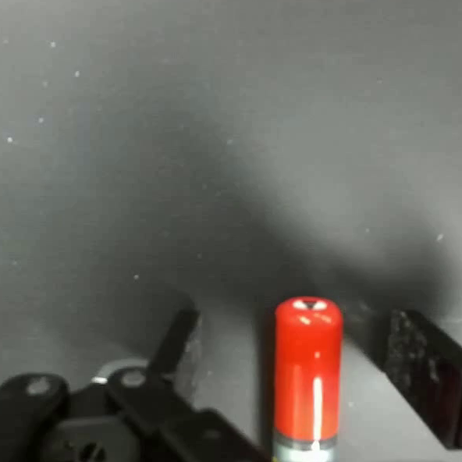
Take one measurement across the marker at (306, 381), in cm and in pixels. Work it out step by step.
True size ≈ 1.8 cm
Endpoints: (274, 381), (340, 382)
Size in the image = √((340 − 274)² + (382 − 381)²) = 66 px
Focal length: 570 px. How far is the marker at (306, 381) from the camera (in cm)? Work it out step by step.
Distance from the camera = focal length × true size ÷ size in the image = 570 × 1.8 ÷ 66 = 15.5 cm
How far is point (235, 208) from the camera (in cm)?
16.0
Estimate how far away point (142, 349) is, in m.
0.17
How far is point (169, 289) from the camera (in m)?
0.16
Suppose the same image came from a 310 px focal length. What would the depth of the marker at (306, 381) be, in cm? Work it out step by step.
Distance from the camera = focal length × true size ÷ size in the image = 310 × 1.8 ÷ 66 = 8.5 cm
